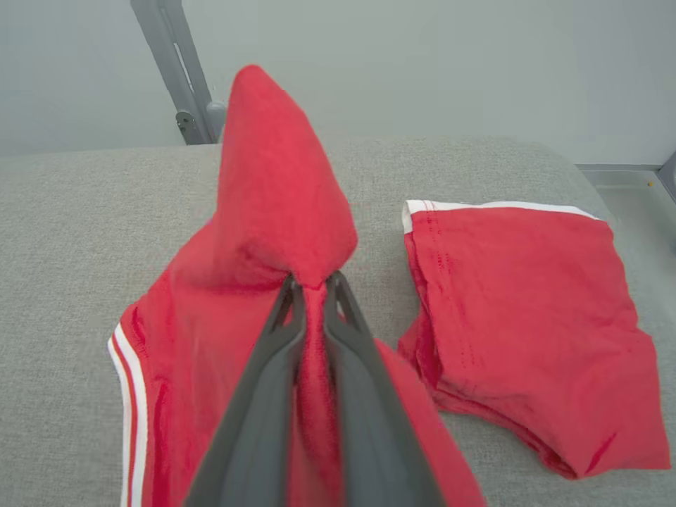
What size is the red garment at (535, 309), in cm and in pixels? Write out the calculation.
Physical size: about 16.3 cm
Edge pixels: (533, 448), (538, 204)
Size in the image = sqrt((538 - 533)^2 + (448 - 204)^2) = 244 px
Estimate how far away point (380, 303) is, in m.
0.27
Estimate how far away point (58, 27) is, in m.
0.51
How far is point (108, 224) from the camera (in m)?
0.32
